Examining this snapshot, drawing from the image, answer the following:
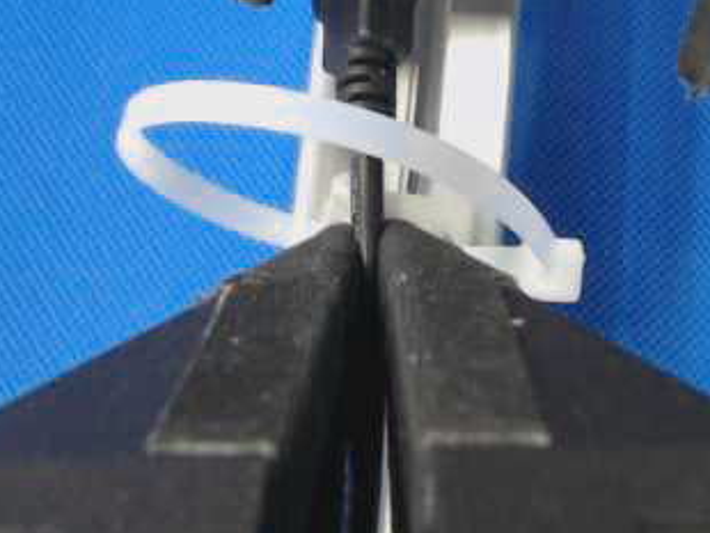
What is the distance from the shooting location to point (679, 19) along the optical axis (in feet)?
0.83

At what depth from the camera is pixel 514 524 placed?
0.264 ft

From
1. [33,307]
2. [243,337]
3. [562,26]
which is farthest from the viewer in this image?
[562,26]

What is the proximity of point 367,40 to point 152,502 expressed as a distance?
90 millimetres

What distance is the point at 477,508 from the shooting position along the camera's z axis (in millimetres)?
80

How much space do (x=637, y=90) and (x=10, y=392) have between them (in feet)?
0.37

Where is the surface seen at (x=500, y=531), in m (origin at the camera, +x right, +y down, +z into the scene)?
(0.008, 0.014, 0.080)

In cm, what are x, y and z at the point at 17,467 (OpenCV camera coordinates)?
(-1.9, 1.1, 8.5)

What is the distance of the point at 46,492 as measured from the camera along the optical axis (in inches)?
3.25

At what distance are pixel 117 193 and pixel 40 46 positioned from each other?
0.096 feet

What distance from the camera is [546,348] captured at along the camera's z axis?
105 millimetres

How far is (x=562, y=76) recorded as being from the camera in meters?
0.25

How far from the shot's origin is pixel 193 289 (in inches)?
9.05

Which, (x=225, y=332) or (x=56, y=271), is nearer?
(x=225, y=332)

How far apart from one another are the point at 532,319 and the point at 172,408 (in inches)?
1.23

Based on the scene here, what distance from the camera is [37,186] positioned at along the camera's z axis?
0.23 m

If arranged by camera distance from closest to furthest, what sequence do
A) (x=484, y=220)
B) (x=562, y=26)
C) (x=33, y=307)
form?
(x=484, y=220) → (x=33, y=307) → (x=562, y=26)

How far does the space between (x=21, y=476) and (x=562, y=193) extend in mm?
165

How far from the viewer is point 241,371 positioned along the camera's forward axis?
0.10 meters

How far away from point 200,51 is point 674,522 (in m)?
0.18

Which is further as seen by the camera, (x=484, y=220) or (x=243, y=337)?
(x=484, y=220)

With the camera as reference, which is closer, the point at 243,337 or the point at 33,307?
the point at 243,337

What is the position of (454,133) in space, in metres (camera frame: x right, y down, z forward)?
(0.014, -0.019, 0.211)
